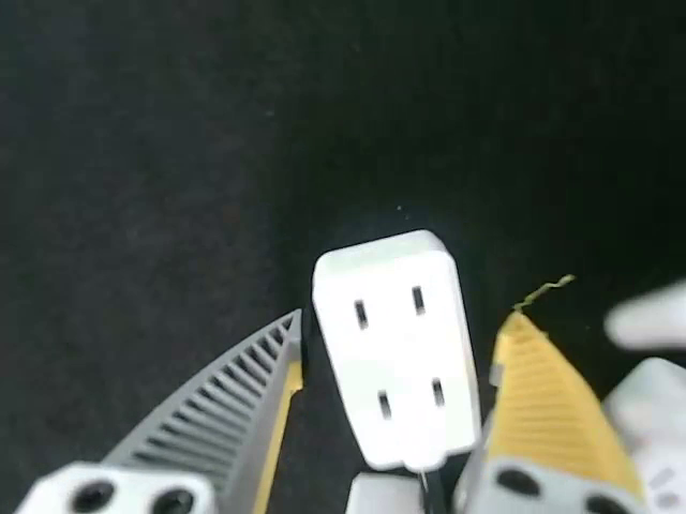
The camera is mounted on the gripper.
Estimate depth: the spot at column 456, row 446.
10.8 centimetres.
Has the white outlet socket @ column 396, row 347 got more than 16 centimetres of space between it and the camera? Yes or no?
No.
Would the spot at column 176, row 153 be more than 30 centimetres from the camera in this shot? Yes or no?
No.
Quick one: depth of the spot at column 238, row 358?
10.6 centimetres.
